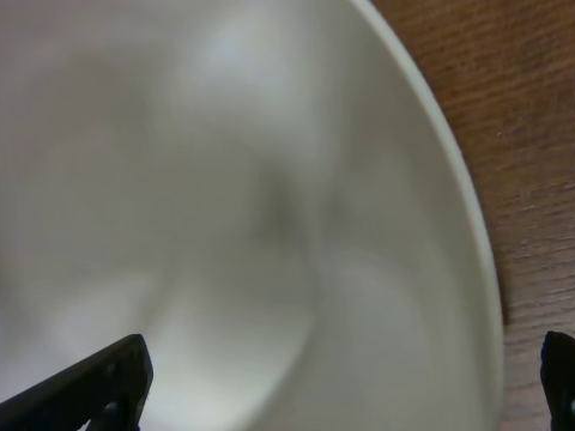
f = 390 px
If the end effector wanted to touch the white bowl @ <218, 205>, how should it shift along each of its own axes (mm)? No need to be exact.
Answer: 38 left, 22 up, 42 forward
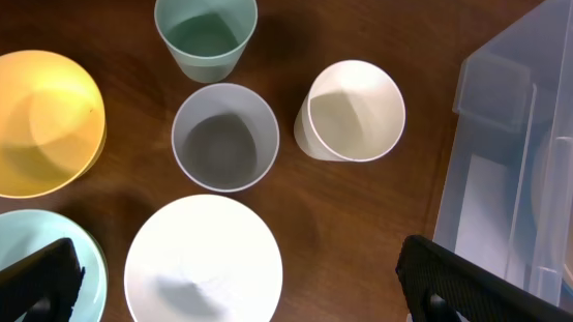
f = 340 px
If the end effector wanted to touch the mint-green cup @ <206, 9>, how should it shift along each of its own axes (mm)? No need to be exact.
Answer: 33 left, 42 up, 251 forward
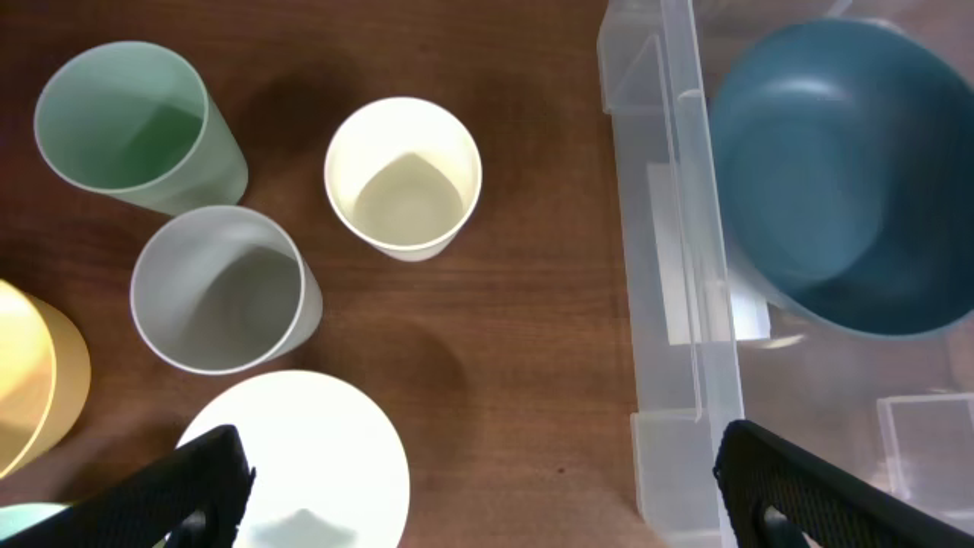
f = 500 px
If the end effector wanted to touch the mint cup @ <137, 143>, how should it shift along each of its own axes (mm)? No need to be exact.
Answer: 205 left, 15 up, 220 forward
